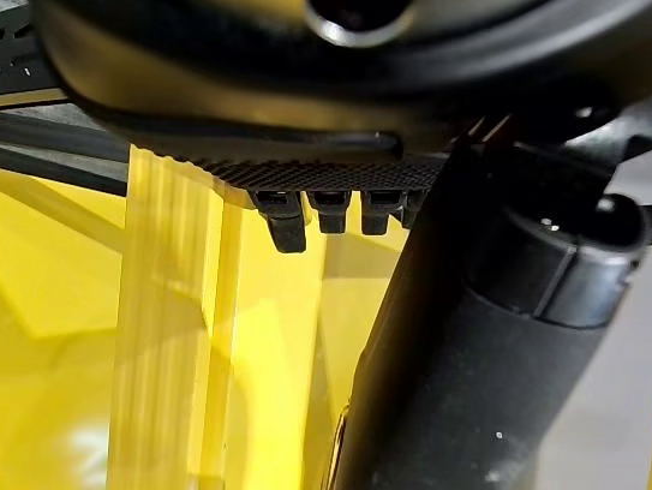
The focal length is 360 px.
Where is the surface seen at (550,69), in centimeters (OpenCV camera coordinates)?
(3.1, -2.4, 4.8)

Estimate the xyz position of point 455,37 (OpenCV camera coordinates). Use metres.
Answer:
(0.017, -0.027, 0.047)

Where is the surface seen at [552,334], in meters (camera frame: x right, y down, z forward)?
(0.043, 0.017, 0.065)

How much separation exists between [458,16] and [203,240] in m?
0.14

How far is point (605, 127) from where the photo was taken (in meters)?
0.06

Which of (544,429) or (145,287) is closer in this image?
(544,429)

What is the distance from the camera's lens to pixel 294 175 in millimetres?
96

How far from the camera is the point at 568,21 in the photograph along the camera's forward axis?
4.3 centimetres

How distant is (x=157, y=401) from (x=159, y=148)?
0.14m

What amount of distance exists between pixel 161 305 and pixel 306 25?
0.482 feet

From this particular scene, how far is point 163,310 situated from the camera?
0.17 metres

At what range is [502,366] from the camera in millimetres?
71

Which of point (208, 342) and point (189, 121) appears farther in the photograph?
point (208, 342)

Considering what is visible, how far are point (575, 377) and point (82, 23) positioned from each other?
0.10 meters

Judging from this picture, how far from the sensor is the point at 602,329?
2.56 inches

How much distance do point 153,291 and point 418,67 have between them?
0.15 metres

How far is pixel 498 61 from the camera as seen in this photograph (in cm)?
4.8

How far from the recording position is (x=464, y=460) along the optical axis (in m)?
0.08

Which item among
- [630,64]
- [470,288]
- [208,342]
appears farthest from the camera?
[208,342]

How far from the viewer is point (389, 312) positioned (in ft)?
0.28

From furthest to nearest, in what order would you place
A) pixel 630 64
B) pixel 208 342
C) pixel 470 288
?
pixel 208 342 → pixel 470 288 → pixel 630 64

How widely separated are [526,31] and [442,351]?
5.8cm

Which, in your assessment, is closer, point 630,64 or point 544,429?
point 630,64
